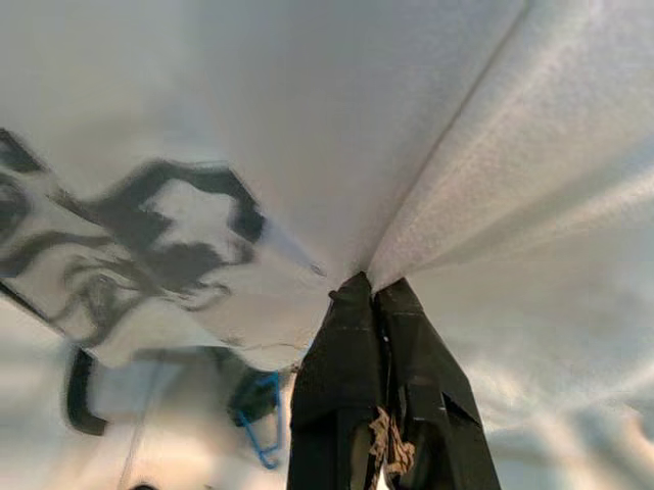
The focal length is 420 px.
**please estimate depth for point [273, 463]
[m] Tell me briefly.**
The range from the camera to point [273, 463] is 0.685m.

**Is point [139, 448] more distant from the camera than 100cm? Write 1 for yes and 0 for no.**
0

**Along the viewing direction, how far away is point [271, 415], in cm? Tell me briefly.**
Seen from the camera, point [271, 415] lies at a depth of 71.1cm.

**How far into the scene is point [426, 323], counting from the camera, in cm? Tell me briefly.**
Looking through the camera, point [426, 323] is about 7.8cm away.

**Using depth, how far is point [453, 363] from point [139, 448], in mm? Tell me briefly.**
The vector from point [453, 363] to point [139, 448] has a length of 773mm.

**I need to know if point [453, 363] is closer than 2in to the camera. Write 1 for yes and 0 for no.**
0

